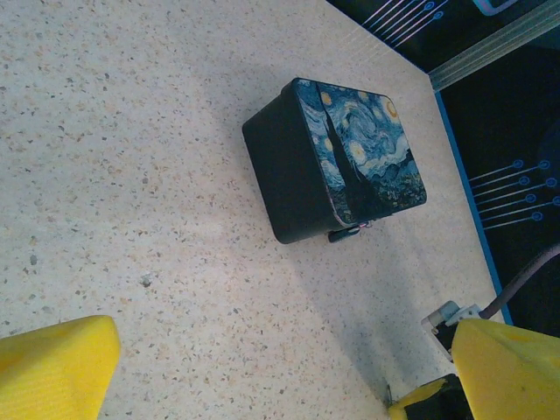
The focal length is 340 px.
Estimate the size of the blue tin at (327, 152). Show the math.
True size ≈ 15.4 cm
Edge pixels: (300, 78), (357, 231)
Apparent size = √((357 - 300)² + (231 - 78)²) = 163 px
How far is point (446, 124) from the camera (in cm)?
77.3
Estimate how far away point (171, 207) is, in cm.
25.3
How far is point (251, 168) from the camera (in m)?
0.318
